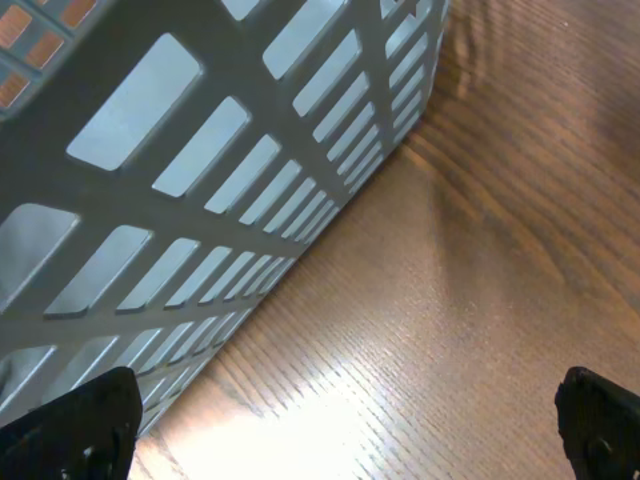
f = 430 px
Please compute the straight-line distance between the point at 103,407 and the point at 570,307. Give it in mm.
Looks like 240 mm.
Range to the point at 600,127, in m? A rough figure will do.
Depth: 0.25 m.
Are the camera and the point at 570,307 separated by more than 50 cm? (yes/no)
No.
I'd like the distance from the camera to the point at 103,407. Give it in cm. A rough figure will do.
It's roughly 9 cm from the lens.
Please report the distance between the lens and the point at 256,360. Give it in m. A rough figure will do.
Roughly 0.28 m.
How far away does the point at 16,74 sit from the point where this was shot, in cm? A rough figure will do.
About 30 cm from the camera.
